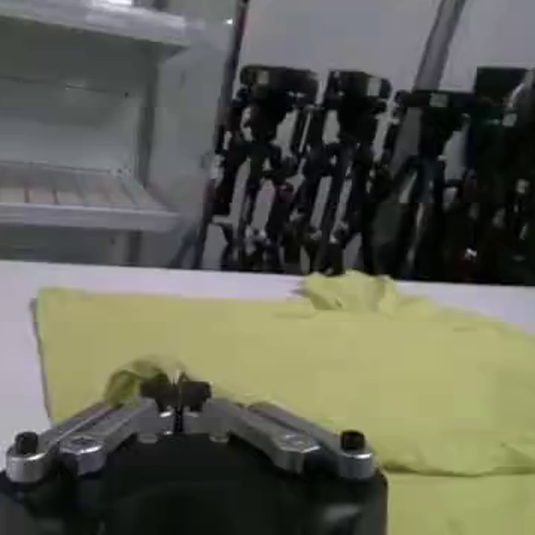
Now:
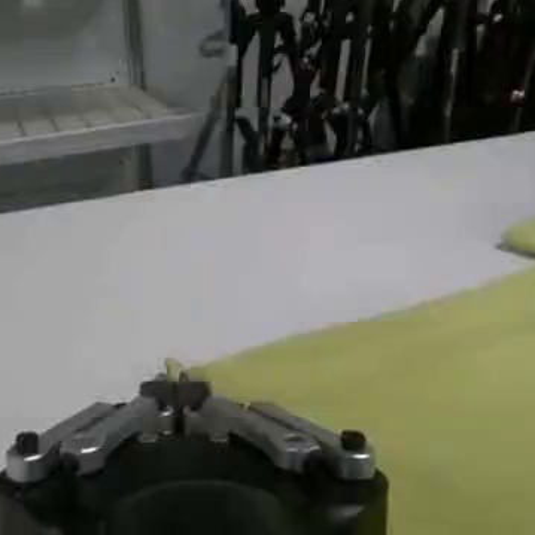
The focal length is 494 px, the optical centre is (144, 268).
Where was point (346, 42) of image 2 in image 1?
[327, 179]
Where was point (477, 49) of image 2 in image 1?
[445, 209]
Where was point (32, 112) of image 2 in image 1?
[40, 183]
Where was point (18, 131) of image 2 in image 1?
[23, 197]
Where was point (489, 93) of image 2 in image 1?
[446, 247]
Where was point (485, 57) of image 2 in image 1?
[450, 216]
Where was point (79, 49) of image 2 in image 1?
[96, 140]
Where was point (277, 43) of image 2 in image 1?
[265, 169]
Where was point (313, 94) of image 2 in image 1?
[293, 218]
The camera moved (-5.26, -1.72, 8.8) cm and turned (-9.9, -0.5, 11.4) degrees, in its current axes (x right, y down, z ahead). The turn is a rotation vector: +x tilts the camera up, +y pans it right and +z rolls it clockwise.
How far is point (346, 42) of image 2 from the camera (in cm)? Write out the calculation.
In image 1: (327, 179)
Lens distortion: small
With the camera's turn undone = (327, 179) rotated by (9.9, 0.5, -11.4) degrees = (311, 49)
Shift in x = 311 - 346 = -35 px
Pixels from centre = 311 - 144 = 167 px
Depth = (focal length * move right - pixels from centre * move ahead) / shift = (494 * (-5.26) - 167 * 8.8) / (-35) = (-2598.44 - 1469.6) / (-35) = -4068.04 / (-35) = 116.2 cm
